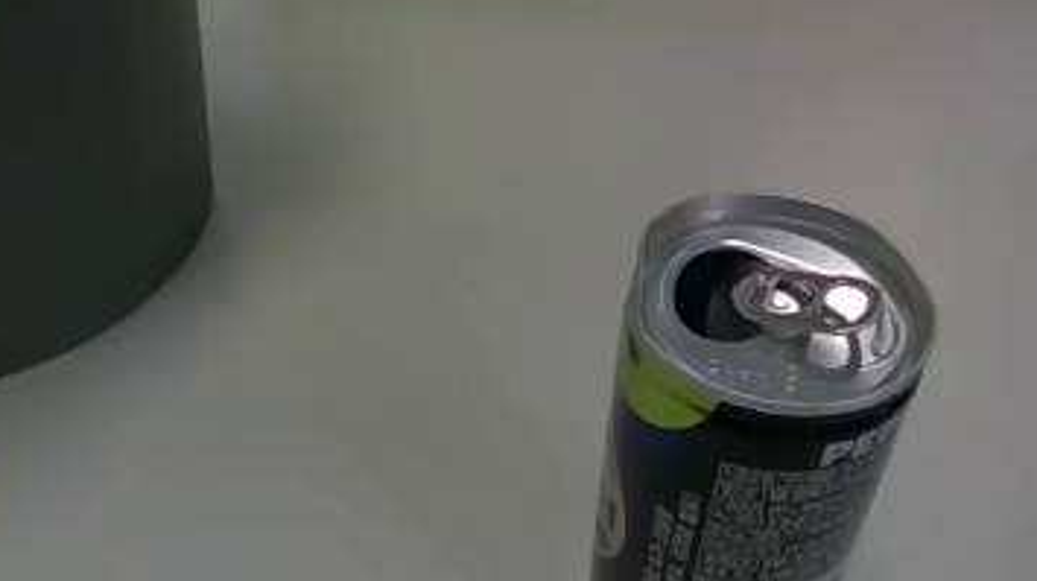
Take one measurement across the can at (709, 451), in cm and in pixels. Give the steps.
Actual size ≈ 4.7 cm
Endpoints: (613, 427), (873, 492)
Size in pixels = √((873 − 613)² + (492 − 427)²) = 268 px
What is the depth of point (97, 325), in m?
0.305
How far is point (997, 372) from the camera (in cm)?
33.4
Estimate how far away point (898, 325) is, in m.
0.190
